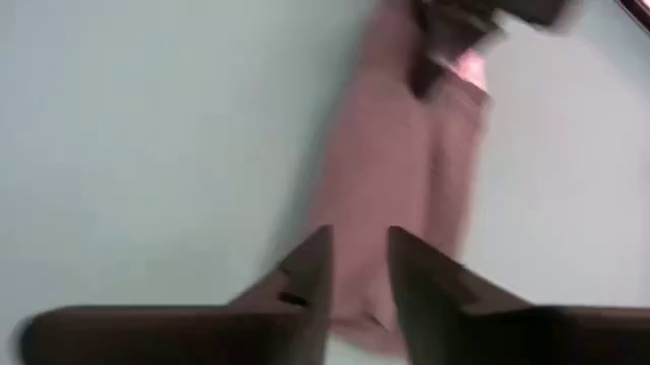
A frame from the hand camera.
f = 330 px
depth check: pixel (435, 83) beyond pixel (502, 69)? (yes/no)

No

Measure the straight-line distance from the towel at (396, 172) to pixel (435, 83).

8.8 centimetres

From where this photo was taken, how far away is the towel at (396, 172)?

25.0 centimetres

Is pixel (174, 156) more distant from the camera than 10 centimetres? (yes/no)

Yes

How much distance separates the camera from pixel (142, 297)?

19.1 centimetres

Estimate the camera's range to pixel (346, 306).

22.5 centimetres

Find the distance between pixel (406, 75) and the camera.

26.7 centimetres

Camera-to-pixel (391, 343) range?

23.9 centimetres

